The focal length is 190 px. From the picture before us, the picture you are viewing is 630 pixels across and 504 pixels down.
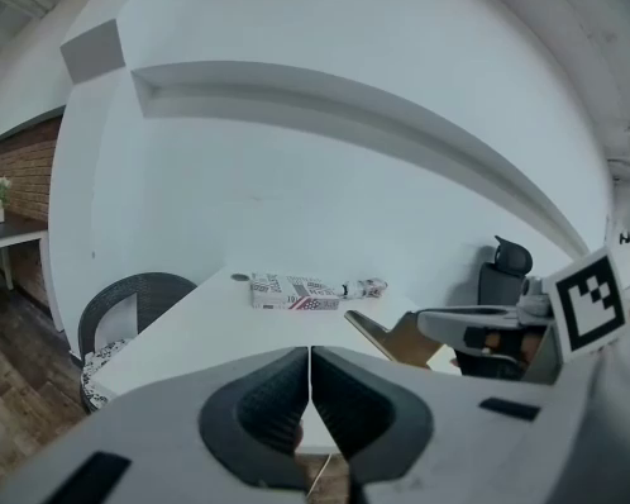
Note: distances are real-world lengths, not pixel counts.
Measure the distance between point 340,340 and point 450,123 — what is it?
0.841m

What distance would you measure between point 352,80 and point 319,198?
42.8 centimetres

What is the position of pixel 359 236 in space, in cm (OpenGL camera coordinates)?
(18.0, 6.3, -75.6)

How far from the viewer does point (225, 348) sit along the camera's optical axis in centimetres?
30.9

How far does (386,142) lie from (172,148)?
2.864ft

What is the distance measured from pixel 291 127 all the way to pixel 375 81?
13.39 inches

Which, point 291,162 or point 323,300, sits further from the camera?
point 291,162

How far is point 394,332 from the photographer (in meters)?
0.216

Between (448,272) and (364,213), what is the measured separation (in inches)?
21.28

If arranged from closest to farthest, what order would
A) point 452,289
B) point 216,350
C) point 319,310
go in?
1. point 216,350
2. point 319,310
3. point 452,289

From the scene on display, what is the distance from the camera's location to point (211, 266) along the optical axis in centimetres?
70.9

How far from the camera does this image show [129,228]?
627 mm

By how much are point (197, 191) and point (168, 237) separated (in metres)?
0.229

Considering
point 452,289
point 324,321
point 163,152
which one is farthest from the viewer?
point 452,289

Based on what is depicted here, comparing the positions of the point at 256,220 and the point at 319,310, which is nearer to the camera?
the point at 319,310

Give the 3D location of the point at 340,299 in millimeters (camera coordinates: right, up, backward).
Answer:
(90, -165, -649)

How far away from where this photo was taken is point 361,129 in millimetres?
676

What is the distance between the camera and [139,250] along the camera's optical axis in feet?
2.142

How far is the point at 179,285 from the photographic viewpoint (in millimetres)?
670

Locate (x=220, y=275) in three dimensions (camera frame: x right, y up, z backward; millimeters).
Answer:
(-328, -83, -619)

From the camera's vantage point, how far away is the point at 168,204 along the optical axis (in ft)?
2.099

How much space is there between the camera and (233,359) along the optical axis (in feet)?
0.958

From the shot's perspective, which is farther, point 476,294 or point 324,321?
point 476,294
